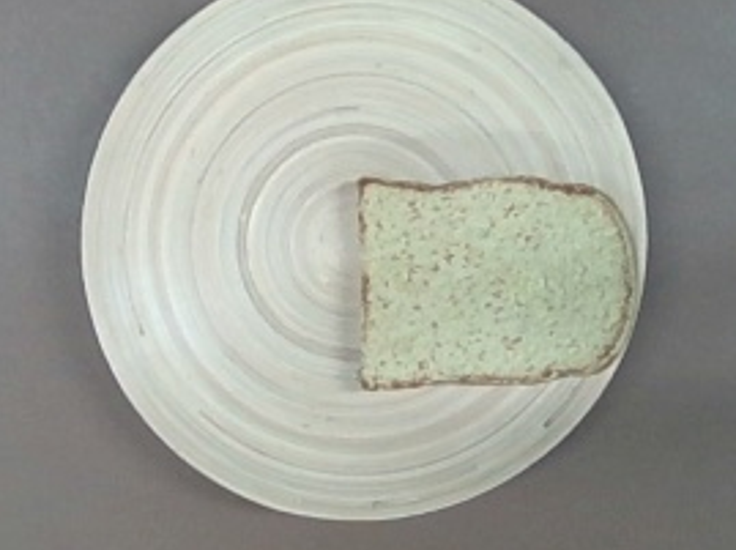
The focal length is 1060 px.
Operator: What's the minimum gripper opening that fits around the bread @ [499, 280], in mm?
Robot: It's about 143 mm across.
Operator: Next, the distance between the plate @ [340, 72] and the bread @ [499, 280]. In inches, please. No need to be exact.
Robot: That's roughly 6 in.
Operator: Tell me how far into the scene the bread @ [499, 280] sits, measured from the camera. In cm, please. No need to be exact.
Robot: 57 cm.
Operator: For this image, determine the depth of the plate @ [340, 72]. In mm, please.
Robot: Roughly 579 mm from the viewpoint.
